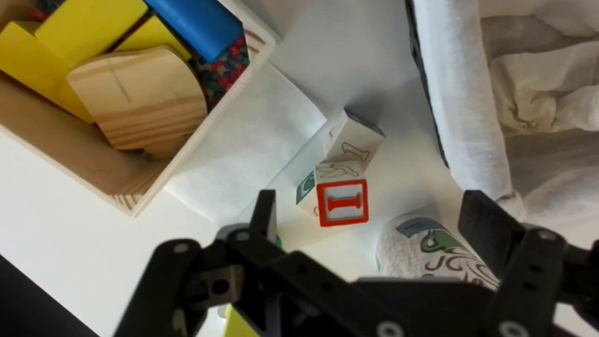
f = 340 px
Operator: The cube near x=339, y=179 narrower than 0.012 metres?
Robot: no
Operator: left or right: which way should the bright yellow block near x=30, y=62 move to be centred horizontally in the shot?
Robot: right
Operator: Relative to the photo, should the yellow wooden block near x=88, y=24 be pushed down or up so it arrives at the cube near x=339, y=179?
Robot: down
